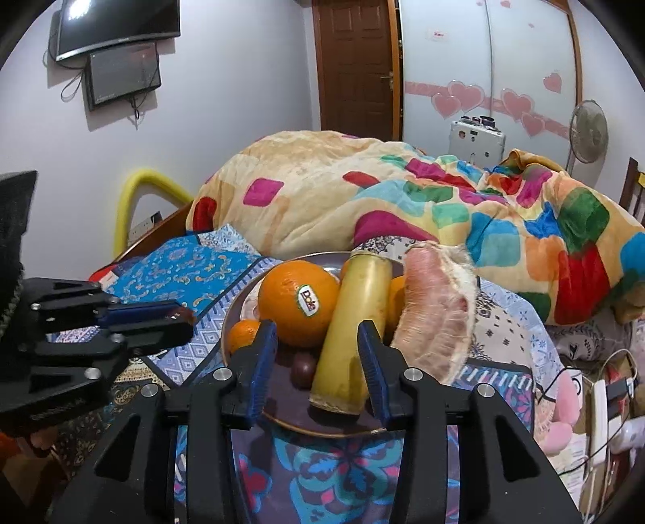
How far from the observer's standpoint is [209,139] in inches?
52.22

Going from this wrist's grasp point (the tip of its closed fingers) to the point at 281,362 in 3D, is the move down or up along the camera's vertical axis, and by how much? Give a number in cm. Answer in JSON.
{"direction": "down", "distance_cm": 3.6}

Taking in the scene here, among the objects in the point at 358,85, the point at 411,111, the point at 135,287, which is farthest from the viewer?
the point at 358,85

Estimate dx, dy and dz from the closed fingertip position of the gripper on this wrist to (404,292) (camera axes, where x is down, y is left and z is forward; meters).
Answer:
(-0.020, -0.056, 0.022)

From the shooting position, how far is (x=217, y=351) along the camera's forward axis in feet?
0.64

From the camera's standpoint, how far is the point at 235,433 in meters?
0.14

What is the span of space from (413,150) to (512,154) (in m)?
0.41

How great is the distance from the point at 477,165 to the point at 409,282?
1525 millimetres

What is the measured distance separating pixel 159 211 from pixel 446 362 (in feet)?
4.76

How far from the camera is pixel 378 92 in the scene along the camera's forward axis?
1932 mm

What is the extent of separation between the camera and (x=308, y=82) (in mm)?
2111

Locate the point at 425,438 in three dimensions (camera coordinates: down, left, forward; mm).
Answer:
(44, -28, 48)

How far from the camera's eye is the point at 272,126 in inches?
73.11

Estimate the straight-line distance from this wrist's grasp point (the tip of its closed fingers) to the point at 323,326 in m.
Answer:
0.03

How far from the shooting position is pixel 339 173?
54.7cm

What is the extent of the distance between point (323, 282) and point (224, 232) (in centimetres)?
36.5

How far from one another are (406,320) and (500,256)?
0.34m

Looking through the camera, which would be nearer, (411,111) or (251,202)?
(251,202)

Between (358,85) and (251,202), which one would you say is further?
(358,85)

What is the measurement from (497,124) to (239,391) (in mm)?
2045

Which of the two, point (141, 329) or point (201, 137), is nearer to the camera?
point (141, 329)

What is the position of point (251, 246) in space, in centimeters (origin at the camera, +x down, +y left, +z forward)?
(-4.1, 12.8, 48.6)

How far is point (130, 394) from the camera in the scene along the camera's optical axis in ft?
0.50

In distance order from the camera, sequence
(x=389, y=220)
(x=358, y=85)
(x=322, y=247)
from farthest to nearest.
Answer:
1. (x=358, y=85)
2. (x=322, y=247)
3. (x=389, y=220)

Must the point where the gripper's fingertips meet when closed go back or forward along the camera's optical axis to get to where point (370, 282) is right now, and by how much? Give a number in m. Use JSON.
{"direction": "forward", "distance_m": 0.028}

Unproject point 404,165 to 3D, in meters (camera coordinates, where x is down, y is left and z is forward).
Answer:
(-0.323, -0.281, 0.710)

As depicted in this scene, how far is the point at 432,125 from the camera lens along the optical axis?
1.49 meters
